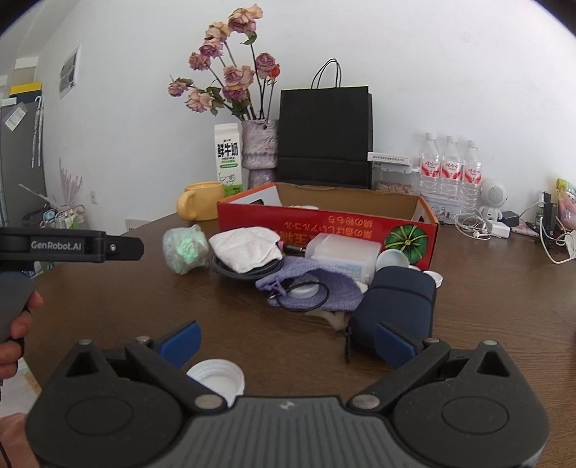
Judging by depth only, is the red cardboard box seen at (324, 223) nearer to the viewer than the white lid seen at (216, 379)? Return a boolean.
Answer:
false
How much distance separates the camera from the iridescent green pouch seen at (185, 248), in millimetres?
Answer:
315 mm
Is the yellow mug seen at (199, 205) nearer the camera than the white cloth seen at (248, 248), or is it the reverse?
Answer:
the white cloth
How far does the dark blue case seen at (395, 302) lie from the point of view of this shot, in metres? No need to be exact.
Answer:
0.22 m
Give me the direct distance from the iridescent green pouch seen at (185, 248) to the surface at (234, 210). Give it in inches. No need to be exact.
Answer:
5 in
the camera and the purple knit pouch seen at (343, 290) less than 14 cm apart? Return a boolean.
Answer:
false
